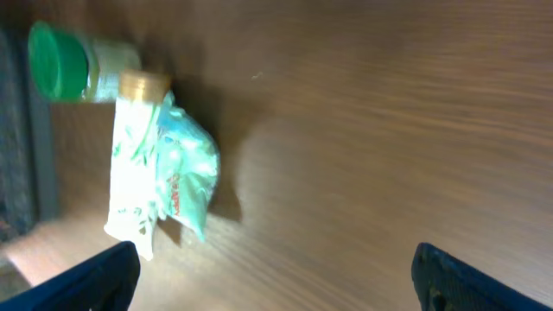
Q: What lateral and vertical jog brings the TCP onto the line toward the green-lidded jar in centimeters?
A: 18.3 centimeters left, then 4.1 centimeters up.
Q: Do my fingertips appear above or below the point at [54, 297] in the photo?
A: Above.
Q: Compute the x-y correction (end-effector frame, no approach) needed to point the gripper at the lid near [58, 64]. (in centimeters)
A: 19.6 centimeters left, then 4.1 centimeters up.
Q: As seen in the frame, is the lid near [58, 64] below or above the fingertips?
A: Above.
